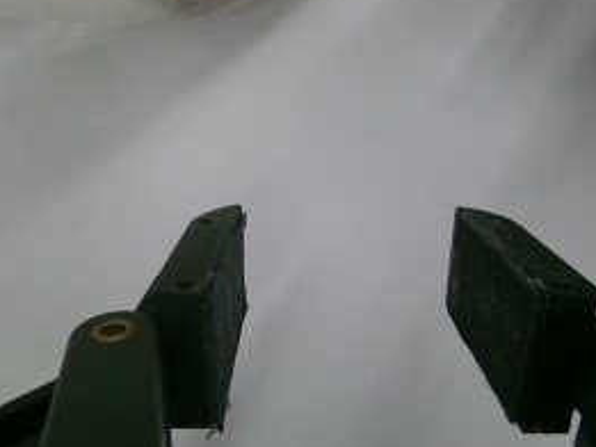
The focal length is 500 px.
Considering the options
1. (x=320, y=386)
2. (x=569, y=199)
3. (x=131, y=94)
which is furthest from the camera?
(x=569, y=199)

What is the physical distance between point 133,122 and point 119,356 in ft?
0.448

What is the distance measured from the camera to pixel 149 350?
2.57 inches

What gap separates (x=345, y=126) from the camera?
0.677 ft

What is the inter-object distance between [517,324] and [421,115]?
0.157 metres

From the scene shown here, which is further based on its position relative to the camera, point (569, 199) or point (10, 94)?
point (569, 199)

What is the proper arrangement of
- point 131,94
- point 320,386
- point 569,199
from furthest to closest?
point 569,199 → point 131,94 → point 320,386

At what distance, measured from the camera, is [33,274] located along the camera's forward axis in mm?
152

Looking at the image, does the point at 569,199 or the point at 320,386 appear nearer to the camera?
the point at 320,386

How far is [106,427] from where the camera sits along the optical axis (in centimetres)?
5.3

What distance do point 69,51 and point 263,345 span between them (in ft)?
0.437

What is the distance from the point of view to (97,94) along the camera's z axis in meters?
0.184

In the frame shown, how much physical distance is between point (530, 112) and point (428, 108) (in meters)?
0.055

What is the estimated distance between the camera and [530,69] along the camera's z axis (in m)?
0.251

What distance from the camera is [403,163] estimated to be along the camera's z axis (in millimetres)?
205

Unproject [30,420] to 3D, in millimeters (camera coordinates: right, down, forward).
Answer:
(-36, 27, 66)

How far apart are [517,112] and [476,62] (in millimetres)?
32

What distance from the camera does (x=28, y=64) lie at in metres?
0.182

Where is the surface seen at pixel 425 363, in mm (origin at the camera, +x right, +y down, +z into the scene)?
(44, 49, 170)

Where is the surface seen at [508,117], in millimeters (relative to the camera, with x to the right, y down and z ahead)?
(98, -49, 231)

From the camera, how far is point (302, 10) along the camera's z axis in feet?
0.751

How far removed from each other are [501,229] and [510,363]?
26 millimetres
